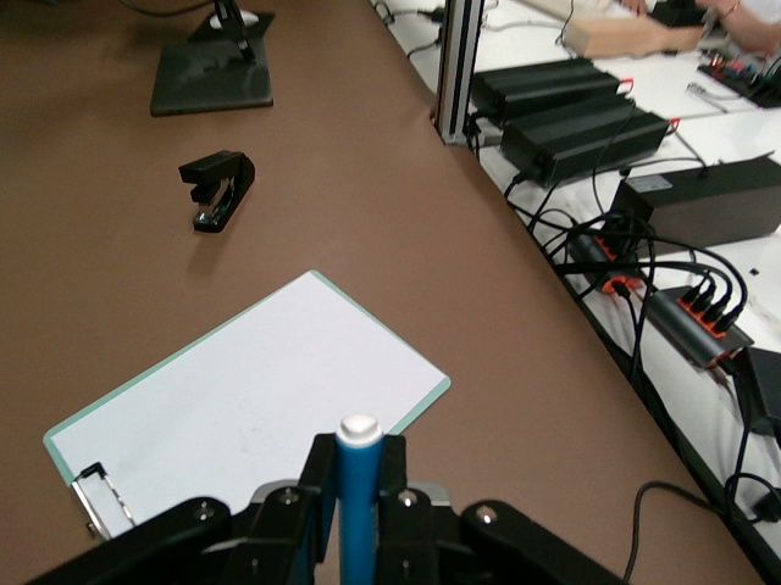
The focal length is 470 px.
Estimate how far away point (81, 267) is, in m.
0.564
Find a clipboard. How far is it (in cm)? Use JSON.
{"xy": [221, 421], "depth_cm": 43.1}
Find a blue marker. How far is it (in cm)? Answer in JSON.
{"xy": [359, 435], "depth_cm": 14.4}
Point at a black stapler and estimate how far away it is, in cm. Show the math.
Location: (221, 176)
Edges: (213, 154), (229, 217)
Apparent size = sqrt((229 - 213)^2 + (217 - 154)^2) = 65 px
Physical size ≈ 8.3 cm
Distance from the camera = focal length * physical size / apparent size = 470 * 8.3 / 65 = 60.0 cm
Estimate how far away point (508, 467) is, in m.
0.411
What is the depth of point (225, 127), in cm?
80.0
